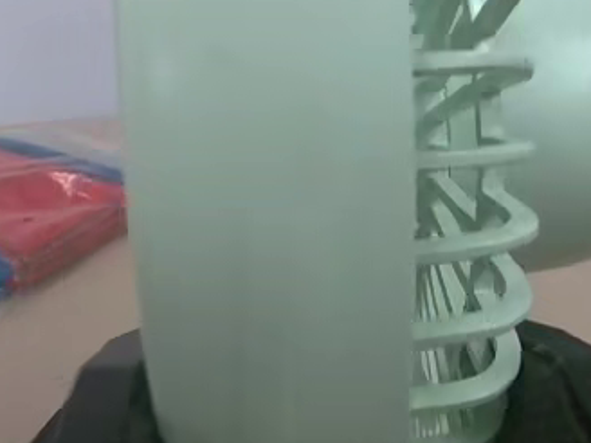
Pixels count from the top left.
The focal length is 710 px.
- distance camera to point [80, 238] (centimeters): 40
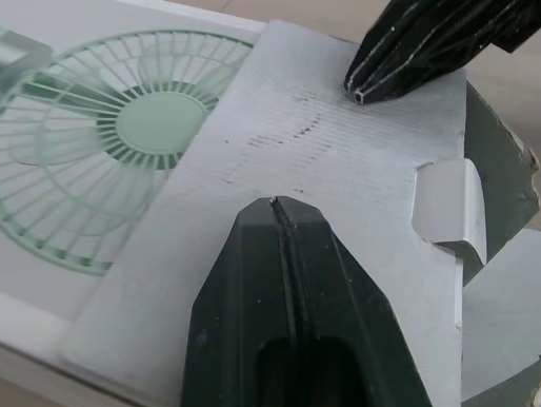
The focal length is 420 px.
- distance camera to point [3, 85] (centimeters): 14
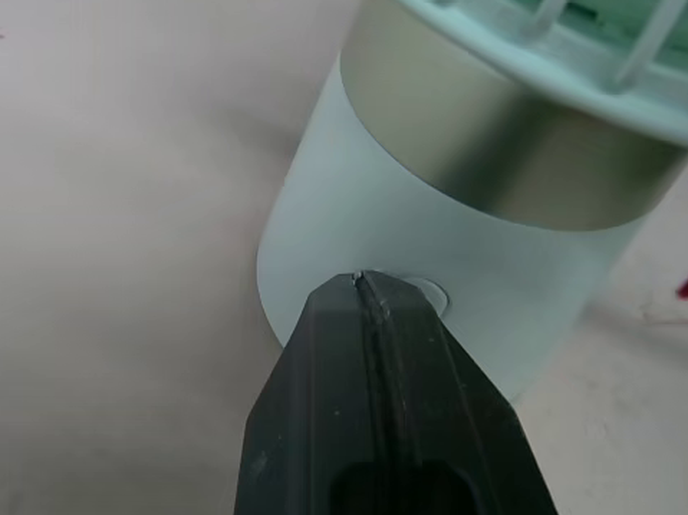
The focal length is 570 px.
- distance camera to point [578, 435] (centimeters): 15
